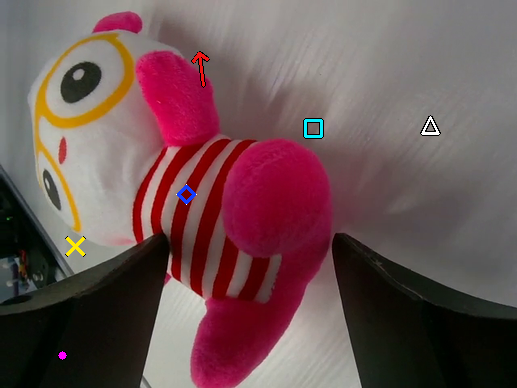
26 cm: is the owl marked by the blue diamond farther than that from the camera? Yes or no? no
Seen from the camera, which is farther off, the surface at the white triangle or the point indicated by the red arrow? the point indicated by the red arrow
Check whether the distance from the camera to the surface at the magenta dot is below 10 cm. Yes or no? yes
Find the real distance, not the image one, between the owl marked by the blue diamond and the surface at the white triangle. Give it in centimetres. 10.1 cm
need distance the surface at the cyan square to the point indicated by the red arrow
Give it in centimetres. 8.9 cm
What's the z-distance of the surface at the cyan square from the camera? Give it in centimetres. 15.3 cm
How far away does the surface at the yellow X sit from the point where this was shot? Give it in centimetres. 35.3 cm
